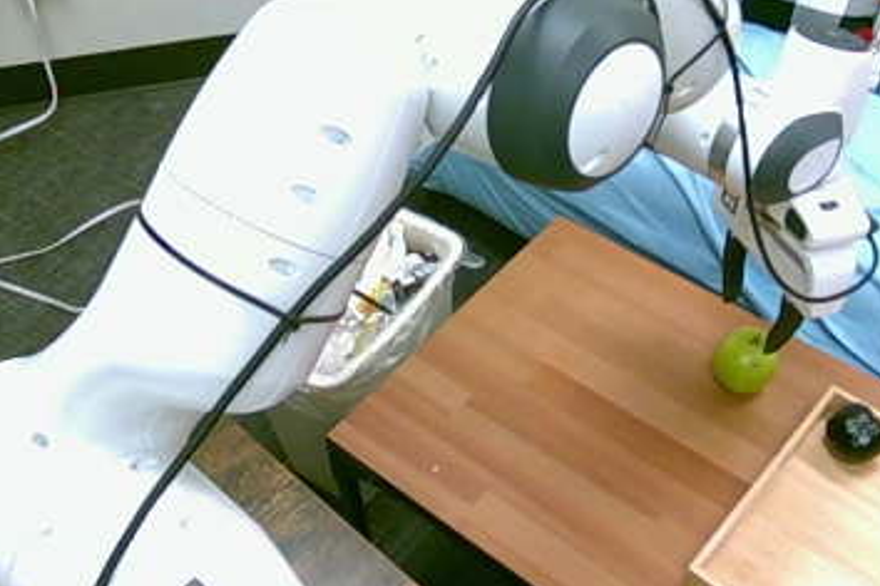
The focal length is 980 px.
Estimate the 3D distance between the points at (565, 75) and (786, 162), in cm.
40.9
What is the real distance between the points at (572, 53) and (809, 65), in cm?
44.5
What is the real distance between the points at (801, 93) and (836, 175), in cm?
12.4
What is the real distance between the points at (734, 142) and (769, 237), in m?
0.19
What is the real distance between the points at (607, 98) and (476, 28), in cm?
7.5
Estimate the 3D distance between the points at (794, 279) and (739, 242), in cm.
11.6
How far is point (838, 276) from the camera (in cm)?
91.5
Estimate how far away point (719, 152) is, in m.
0.83
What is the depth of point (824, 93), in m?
0.83
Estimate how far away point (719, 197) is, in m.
1.07
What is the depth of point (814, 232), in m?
0.89
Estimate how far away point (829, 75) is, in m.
0.83
